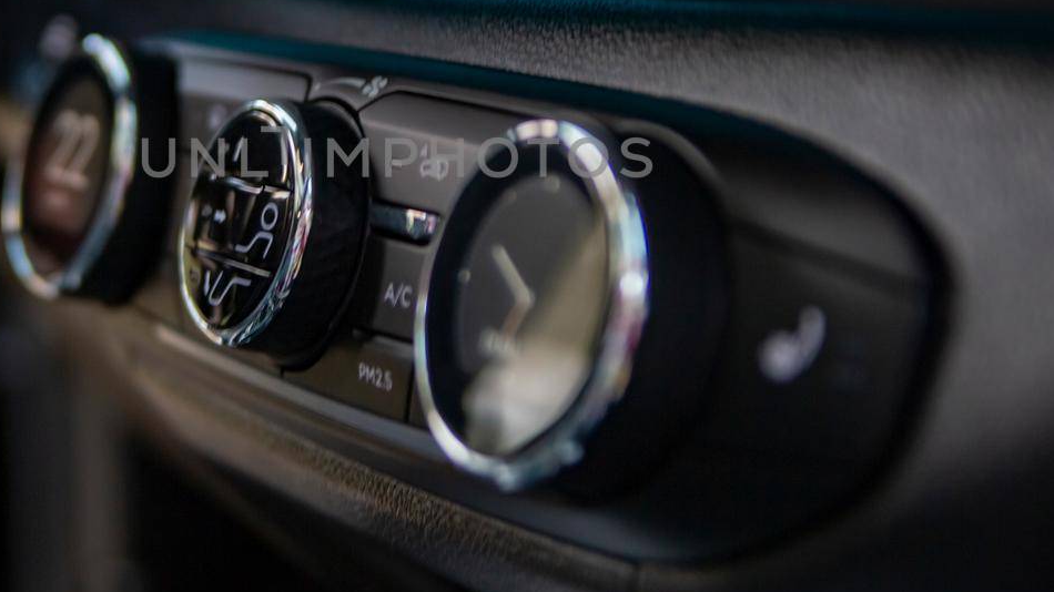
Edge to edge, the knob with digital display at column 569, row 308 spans 53 millimetres.
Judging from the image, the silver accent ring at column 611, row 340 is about 51 millimetres long.
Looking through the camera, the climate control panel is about 340 millimetres away.
